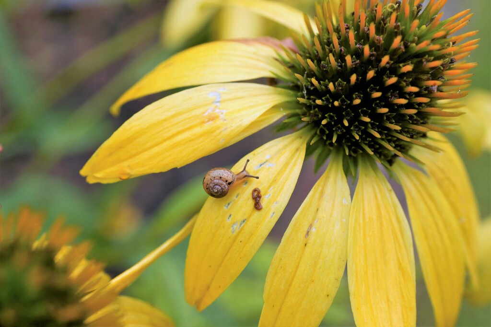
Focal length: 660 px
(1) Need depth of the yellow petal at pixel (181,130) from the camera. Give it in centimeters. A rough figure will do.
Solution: 12 cm.
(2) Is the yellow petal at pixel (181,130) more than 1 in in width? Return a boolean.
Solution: False
